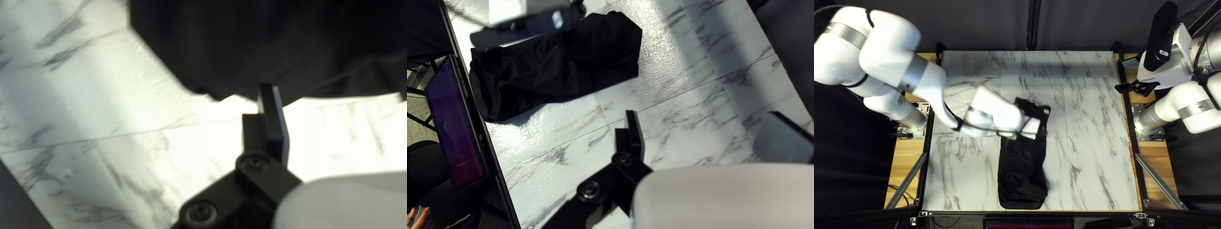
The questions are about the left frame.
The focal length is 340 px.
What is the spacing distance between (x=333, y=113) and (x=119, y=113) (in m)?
0.217

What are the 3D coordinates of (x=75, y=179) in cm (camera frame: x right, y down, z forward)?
(-16.2, 8.2, 45.4)

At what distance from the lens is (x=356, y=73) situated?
10.05 inches

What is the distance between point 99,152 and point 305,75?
0.262 meters

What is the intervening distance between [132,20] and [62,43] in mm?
94

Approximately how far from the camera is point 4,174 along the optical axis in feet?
1.632

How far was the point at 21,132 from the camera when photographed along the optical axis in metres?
0.436

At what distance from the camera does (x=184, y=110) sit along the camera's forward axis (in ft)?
1.131

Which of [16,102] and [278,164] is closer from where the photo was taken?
[278,164]

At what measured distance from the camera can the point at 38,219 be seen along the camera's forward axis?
1.746 feet

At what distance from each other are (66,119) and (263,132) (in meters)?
0.334

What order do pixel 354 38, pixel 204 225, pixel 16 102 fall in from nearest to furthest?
pixel 204 225 < pixel 354 38 < pixel 16 102

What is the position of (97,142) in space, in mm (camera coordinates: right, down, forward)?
(-121, 32, 407)

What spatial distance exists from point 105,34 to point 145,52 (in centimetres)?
4.1

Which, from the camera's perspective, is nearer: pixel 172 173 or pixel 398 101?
pixel 398 101

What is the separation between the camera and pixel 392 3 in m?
0.205

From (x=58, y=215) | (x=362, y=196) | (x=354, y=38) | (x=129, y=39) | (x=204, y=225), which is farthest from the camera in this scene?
(x=58, y=215)

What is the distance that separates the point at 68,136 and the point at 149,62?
159 millimetres

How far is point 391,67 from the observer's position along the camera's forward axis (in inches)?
9.40

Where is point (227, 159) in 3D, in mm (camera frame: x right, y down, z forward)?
(26, 47, 362)

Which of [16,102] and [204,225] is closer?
[204,225]

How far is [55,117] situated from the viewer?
40.4 cm

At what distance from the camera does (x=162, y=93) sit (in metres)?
0.341
